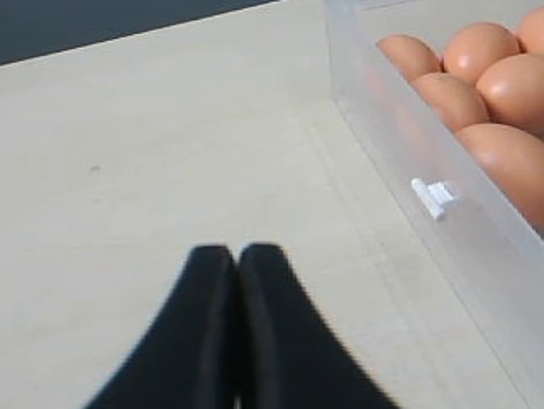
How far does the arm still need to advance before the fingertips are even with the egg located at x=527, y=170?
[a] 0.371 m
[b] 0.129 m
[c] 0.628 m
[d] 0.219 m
[d]

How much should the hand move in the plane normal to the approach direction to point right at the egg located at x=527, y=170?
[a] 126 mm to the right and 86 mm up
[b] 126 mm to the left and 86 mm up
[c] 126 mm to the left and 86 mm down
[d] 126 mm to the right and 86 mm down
[d]

